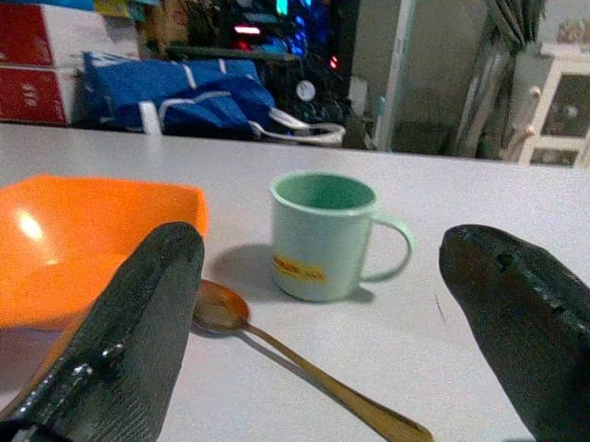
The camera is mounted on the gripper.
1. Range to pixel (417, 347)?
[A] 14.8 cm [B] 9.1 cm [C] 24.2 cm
[C]
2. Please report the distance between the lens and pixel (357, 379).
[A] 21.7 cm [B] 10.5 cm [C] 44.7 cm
[A]
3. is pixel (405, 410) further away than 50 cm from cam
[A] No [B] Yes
[A]
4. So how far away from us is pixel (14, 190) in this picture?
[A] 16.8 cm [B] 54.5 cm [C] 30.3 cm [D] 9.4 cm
[C]
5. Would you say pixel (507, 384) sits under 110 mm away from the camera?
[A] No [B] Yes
[B]
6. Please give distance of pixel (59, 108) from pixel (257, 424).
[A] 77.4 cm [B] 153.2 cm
[A]
